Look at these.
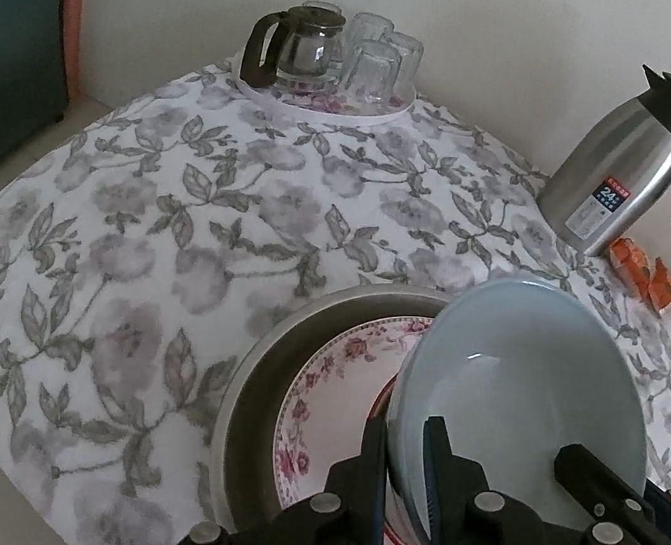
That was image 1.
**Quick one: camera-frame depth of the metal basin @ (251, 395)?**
199 mm

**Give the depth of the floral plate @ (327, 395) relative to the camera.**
222 mm

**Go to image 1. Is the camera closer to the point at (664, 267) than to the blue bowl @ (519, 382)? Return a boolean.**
False

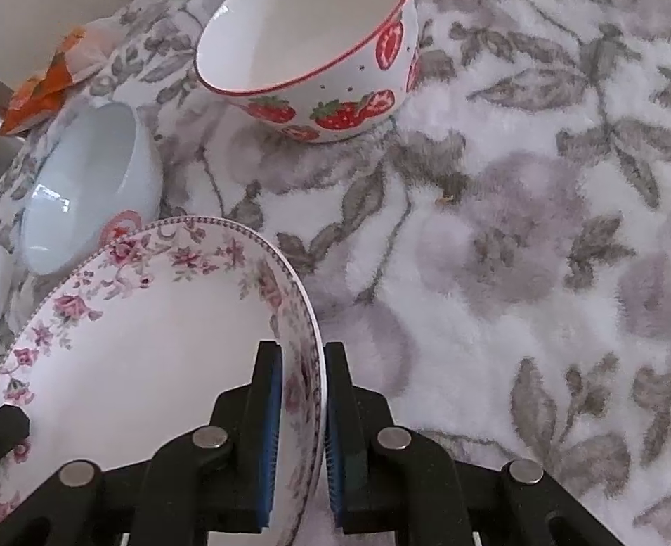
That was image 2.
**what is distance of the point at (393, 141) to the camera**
196 mm

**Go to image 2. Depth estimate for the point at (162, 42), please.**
335 mm

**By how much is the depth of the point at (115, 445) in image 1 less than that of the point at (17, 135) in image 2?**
198 mm

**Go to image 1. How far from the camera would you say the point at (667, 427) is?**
306 mm

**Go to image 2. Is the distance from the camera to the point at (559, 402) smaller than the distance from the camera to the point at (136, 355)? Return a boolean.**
True

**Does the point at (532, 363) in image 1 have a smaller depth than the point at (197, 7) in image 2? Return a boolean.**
True

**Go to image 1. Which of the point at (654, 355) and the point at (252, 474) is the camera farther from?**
The point at (654, 355)

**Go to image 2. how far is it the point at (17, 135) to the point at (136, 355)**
431 mm

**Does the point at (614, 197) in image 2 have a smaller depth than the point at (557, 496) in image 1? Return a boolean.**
False

